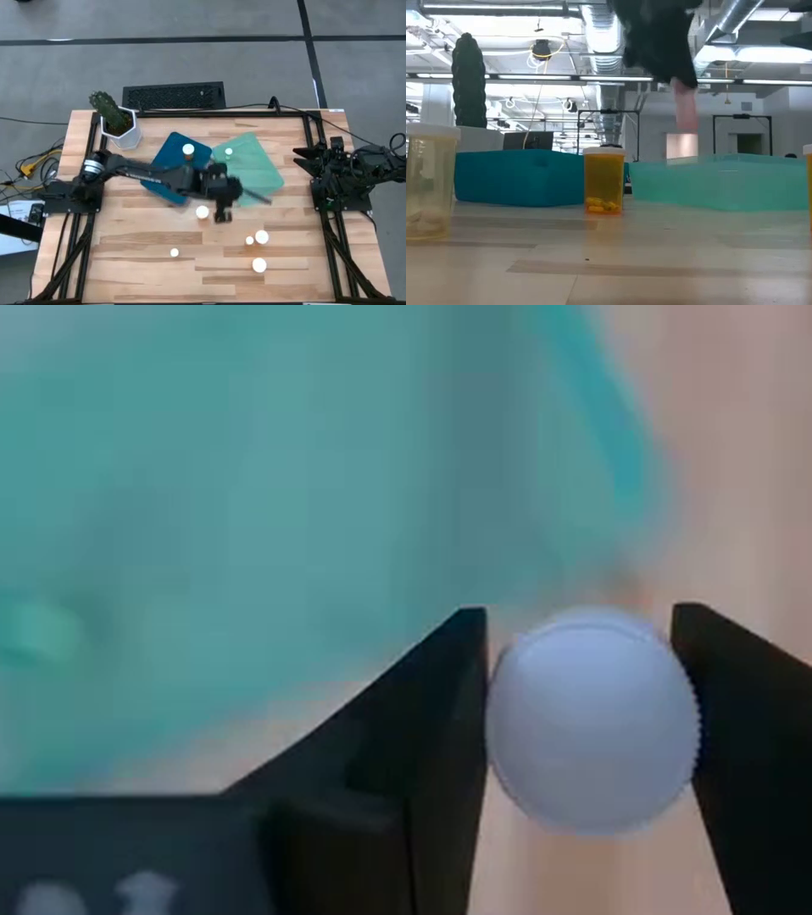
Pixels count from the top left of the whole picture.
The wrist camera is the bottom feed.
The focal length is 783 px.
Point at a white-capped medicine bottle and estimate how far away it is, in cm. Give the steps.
Pixel: (588, 721)
Endpoints: (593, 610), (593, 834)
Span in the image = 834 − 610 = 224 px
Real span ≈ 2.6 cm
Distance from the camera = focal length × real span ÷ span in the image = 783 × 2.6 ÷ 224 = 9.1 cm
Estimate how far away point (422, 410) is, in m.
0.29
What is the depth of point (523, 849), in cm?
24.2
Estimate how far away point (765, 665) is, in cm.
8.3
